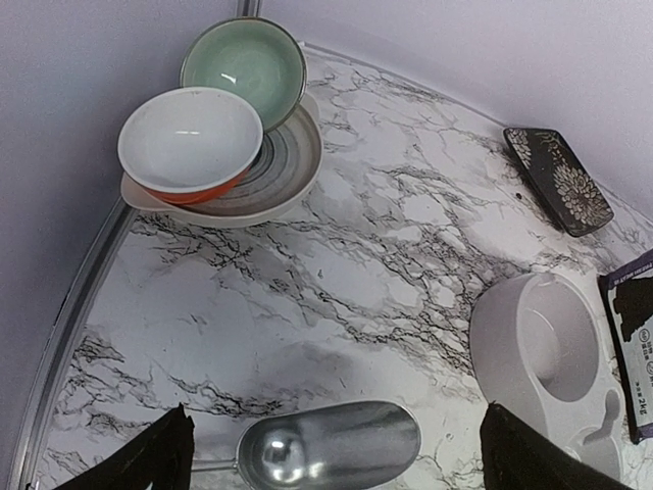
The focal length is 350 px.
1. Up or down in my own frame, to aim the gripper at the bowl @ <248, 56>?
up
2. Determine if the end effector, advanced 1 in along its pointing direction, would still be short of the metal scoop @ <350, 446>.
yes
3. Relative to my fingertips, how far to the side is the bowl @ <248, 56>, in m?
left by 0.084 m
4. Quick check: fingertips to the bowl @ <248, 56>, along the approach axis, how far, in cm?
28.2 cm
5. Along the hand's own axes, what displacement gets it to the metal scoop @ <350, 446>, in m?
right by 0.010 m, down by 0.099 m and forward by 0.059 m
